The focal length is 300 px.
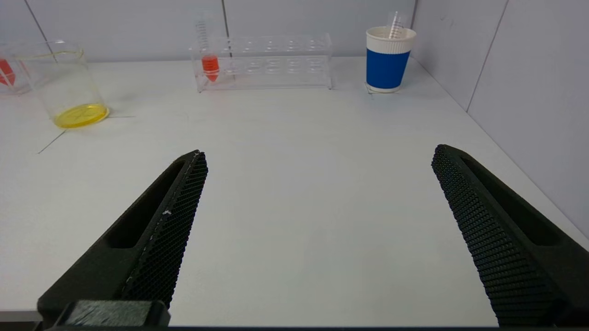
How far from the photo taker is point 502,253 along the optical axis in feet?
0.27

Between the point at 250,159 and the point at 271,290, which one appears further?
the point at 250,159

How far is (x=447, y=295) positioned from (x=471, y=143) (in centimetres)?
23.6

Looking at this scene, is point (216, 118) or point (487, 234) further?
point (216, 118)

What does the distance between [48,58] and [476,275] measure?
52.9 centimetres

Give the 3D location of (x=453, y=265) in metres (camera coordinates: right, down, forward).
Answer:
(0.129, 0.079, 0.244)

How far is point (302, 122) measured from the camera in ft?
1.42

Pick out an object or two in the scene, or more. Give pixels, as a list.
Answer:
- empty tube (394, 25)

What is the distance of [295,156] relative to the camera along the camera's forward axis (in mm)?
370

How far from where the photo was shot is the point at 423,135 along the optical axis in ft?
1.32

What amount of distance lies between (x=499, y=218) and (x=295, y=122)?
363 millimetres

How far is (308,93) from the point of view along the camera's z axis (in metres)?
0.51

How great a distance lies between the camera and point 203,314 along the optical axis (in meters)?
0.22

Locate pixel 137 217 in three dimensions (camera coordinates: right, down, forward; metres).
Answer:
(-0.047, 0.014, 0.089)

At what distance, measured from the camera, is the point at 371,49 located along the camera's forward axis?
1.556 ft

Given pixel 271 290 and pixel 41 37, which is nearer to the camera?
pixel 271 290

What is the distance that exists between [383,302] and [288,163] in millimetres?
188

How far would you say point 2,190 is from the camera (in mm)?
331
